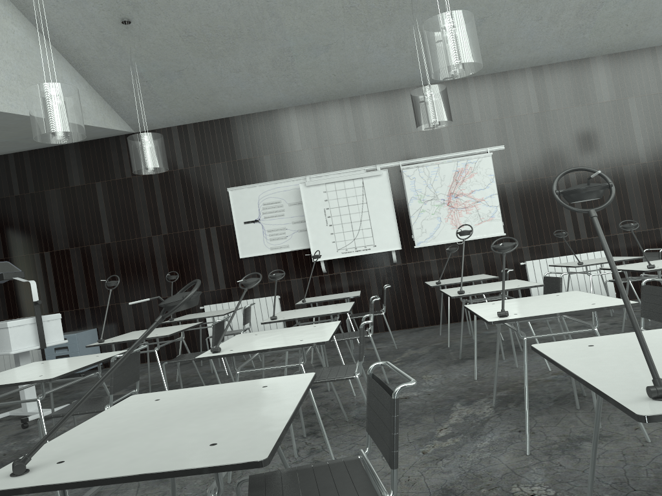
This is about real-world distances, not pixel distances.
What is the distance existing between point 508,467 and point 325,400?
1976 mm

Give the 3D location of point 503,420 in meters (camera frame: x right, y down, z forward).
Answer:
(1.00, 1.00, 3.31)

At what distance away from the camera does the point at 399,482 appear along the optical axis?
2.65 metres

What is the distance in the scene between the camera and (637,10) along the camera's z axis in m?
6.86

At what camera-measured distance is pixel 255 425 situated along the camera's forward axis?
4.85 ft

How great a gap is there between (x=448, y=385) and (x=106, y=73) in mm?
5385

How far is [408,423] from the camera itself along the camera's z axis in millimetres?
3519

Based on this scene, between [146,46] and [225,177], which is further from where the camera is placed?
[225,177]

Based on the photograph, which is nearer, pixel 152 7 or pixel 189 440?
pixel 189 440

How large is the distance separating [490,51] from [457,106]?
2.66 ft

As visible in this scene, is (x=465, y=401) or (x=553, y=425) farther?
(x=465, y=401)

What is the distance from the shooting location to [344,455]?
3113 millimetres

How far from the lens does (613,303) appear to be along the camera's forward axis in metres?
2.77

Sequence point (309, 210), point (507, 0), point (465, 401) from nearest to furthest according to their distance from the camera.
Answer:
point (465, 401) → point (507, 0) → point (309, 210)

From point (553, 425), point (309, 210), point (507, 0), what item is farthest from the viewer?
point (309, 210)

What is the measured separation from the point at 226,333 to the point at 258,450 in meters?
5.37

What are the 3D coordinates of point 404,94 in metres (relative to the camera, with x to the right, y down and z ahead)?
(1.00, -2.10, 7.85)

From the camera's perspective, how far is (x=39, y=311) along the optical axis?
201 inches

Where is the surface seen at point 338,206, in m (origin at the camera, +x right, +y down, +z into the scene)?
(0.10, -0.55, 7.62)

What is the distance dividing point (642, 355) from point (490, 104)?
663 centimetres

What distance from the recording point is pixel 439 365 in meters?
5.10

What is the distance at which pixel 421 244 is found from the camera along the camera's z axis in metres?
7.67

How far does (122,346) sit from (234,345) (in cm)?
549
